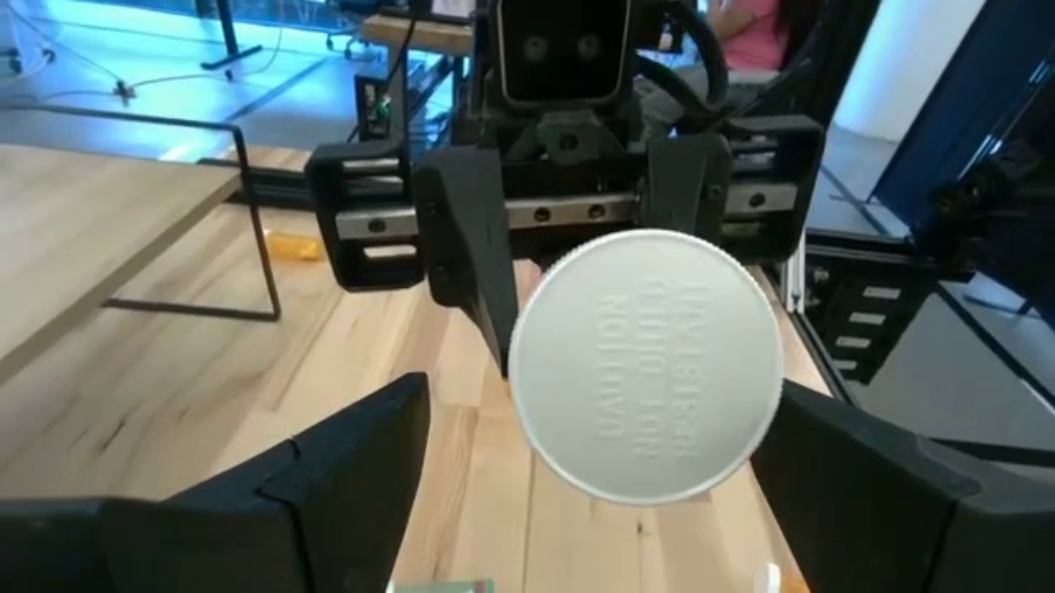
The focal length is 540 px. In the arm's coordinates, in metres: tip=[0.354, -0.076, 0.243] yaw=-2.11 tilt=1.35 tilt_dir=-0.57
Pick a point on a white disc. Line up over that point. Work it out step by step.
White disc: pixel (647, 361)
Where the gripper would land: below the picture
Gap right in the picture ~ 0.004 m
Gap up in the picture ~ -0.017 m (measured parallel to the ground, though from here the point appears above the landing spot)
Picture right, in the arm's axes = (cos(yaw), sin(yaw)) = (cos(-2.11), sin(-2.11)) = (-0.513, -0.858)
Picture up, in the arm's axes = (-sin(yaw), cos(yaw)) = (0.858, -0.513)
Move = gap right * picture right + gap up * picture up = 0.004 * (-0.513, -0.858) + (-0.017) * (0.858, -0.513) = (-0.017, 0.005) m
Goal = tip + move = (0.354, -0.076) + (-0.017, 0.005) = (0.337, -0.071) m
Length of the move = sqrt((-0.017)**2 + 0.005**2) = 0.018 m
Lined up to begin with (within 0.02 m)? 0.018 < 0.02, so yes
